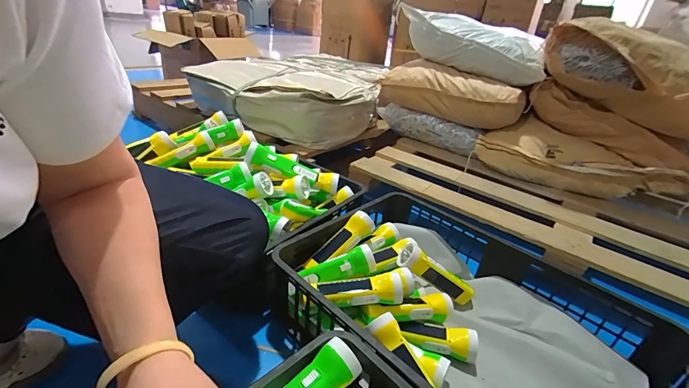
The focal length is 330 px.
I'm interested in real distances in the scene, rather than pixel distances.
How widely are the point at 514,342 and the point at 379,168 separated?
0.575 meters

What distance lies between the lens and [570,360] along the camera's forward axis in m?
0.563

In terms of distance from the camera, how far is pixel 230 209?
1.513 ft

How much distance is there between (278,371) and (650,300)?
79.0 cm

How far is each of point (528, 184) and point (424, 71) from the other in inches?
18.85

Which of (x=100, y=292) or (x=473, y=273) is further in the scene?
(x=473, y=273)

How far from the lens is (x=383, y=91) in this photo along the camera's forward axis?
1.205m

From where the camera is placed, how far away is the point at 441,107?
106.7 centimetres

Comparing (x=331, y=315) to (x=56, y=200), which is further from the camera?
(x=331, y=315)

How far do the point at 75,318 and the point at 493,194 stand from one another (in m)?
0.928

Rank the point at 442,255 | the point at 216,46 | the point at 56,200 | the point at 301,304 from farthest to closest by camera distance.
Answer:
1. the point at 216,46
2. the point at 442,255
3. the point at 301,304
4. the point at 56,200

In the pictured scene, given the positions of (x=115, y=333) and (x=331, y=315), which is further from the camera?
(x=331, y=315)

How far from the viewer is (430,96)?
1075 mm

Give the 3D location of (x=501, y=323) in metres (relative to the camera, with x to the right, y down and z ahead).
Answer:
(0.301, 0.247, 0.632)

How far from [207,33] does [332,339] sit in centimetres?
189.3

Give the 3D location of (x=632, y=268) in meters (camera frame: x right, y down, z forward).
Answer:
(0.628, 0.163, 0.719)

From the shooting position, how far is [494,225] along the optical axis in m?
0.796

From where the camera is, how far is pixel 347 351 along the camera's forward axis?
0.402m

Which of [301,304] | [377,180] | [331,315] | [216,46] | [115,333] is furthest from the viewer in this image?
[216,46]

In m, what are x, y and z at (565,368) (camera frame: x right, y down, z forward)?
(0.372, 0.294, 0.556)

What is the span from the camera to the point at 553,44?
0.861 m

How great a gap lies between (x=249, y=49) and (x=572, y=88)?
5.772ft

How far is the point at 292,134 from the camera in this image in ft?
3.265
